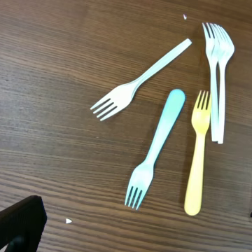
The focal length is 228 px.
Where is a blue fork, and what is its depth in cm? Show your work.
Location: (157, 143)
Edge pixels: (129, 206), (177, 90)
Apparent size = √((177 − 129)² + (206 − 90)²) = 126 px
Real size ≈ 15.8 cm
Depth = focal length × real size / apparent size = 228 × 15.8 / 126 = 28.6 cm
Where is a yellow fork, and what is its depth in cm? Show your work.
Location: (197, 157)
Edge pixels: (192, 215), (203, 90)
Apparent size = √((203 − 192)² + (215 − 90)²) = 125 px
Real size ≈ 16.4 cm
Depth = focal length × real size / apparent size = 228 × 16.4 / 125 = 29.9 cm
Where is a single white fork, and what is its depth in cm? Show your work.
Location: (140, 80)
Edge pixels: (96, 115), (190, 45)
Apparent size = √((190 − 96)² + (115 − 45)²) = 117 px
Real size ≈ 15.8 cm
Depth = focal length × real size / apparent size = 228 × 15.8 / 117 = 30.8 cm
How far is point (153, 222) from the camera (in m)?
0.281
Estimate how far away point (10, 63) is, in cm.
26.4
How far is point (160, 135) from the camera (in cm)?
28.9
